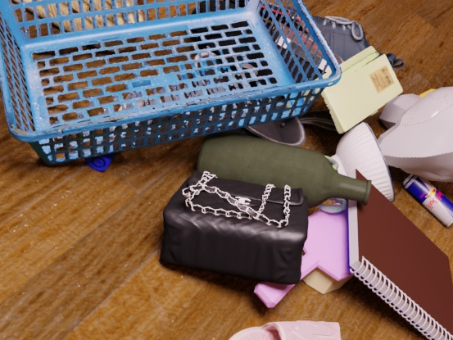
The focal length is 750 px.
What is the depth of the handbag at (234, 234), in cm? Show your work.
Edges: (163, 216), (305, 239)
True size: about 15.7 cm
Size in the image = sqrt((305 - 163)^2 + (239 - 216)^2) = 144 px
Depth = focal length * true size / size in the image = 750 * 15.7 / 144 = 81.8 cm
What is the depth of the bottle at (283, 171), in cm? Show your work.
Edges: (203, 143), (369, 196)
True size: about 21.1 cm
Size in the image = sqrt((369 - 203)^2 + (196 - 143)^2) = 174 px
Depth = focal length * true size / size in the image = 750 * 21.1 / 174 = 90.9 cm
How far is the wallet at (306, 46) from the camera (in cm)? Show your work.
Edges: (263, 17), (343, 60)
True size: about 14.2 cm
Size in the image = sqrt((343 - 263)^2 + (60 - 17)^2) = 91 px
Depth = focal length * true size / size in the image = 750 * 14.2 / 91 = 117.0 cm
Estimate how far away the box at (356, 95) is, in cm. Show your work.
Edges: (322, 100), (394, 56)
True size: about 12.1 cm
Size in the image = sqrt((394 - 322)^2 + (100 - 56)^2) = 84 px
Depth = focal length * true size / size in the image = 750 * 12.1 / 84 = 108.0 cm
